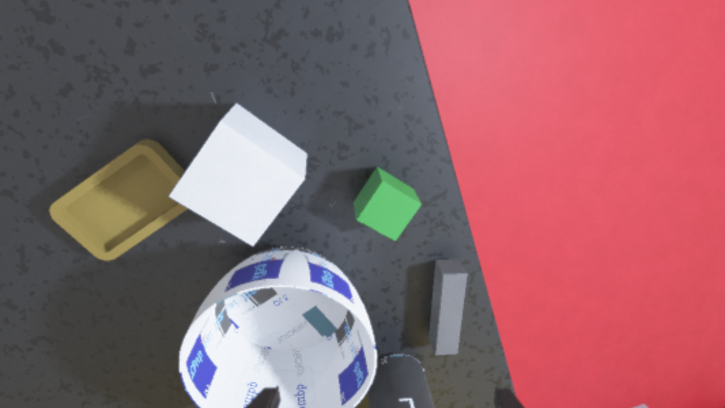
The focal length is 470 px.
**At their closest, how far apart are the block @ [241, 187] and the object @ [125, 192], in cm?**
0.5 cm

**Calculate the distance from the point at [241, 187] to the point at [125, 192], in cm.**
9.8 cm

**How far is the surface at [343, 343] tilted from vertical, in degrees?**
16 deg

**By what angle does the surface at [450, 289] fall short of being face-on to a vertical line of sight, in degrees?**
0 deg

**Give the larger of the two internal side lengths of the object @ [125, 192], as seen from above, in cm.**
7.0 cm

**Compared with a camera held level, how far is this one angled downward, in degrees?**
68 deg

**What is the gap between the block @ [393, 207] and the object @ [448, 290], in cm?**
5.1 cm

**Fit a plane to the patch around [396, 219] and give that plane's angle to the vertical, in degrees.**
90 deg

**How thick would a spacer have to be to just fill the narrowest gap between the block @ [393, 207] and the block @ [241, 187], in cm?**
4.7 cm

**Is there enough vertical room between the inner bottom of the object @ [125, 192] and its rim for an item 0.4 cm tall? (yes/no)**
yes

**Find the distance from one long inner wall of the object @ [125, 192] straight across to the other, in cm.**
3.8 cm

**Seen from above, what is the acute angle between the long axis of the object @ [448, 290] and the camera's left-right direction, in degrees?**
89 deg

